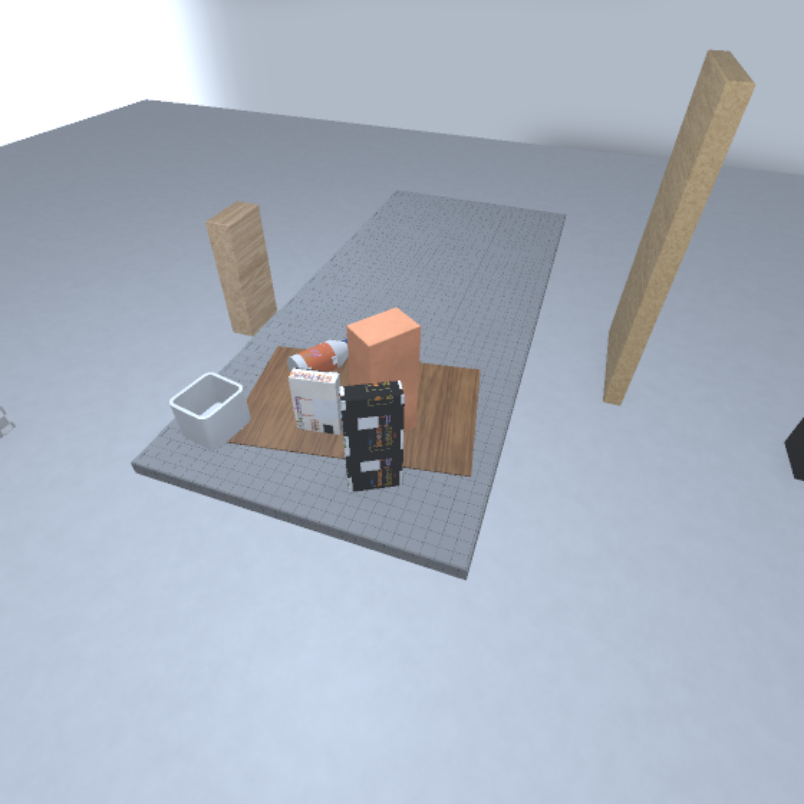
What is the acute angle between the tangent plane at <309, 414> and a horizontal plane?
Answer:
90 deg
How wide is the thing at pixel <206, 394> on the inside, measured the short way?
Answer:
68 millimeters
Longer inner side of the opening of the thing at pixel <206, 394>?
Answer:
78 millimeters
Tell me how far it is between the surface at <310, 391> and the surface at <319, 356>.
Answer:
142 millimeters
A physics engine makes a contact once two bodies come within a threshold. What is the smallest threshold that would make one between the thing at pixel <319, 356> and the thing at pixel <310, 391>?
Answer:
72 millimeters
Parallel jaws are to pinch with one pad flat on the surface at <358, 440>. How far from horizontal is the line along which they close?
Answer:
0 deg
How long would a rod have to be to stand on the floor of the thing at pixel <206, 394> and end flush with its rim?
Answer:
61 millimeters
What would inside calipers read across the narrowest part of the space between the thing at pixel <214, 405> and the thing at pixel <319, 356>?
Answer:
104 millimeters
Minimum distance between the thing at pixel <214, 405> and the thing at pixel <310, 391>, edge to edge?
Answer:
81 millimeters
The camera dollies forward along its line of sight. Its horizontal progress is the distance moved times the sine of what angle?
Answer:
47 deg
